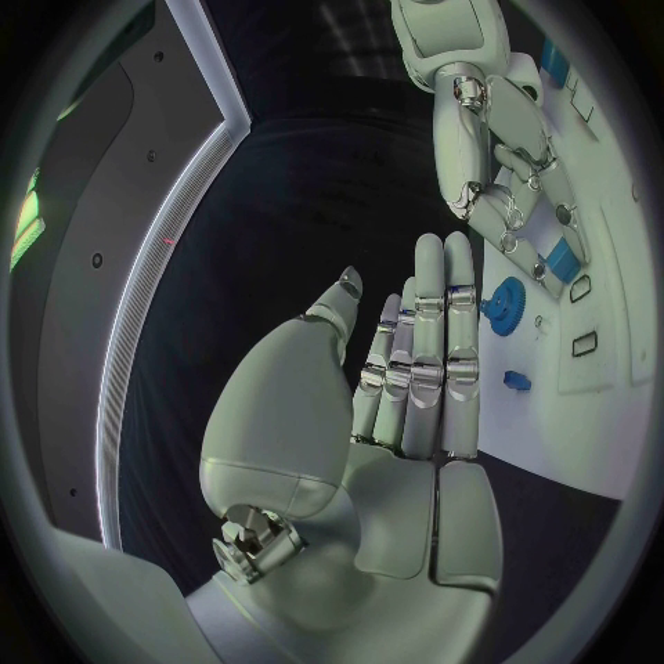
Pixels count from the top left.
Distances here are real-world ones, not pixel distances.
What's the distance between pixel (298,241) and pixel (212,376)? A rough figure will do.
About 53 cm apart.
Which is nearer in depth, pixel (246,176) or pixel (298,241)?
Pixel (298,241) is closer.
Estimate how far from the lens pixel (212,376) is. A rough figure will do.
63 cm from the camera.
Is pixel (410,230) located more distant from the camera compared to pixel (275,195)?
no
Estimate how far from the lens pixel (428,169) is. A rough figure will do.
Pixel (428,169) sits about 62 cm away.
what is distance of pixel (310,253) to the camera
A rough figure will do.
Looks like 64 cm.
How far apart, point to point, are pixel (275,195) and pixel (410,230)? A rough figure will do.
Approximately 58 cm.
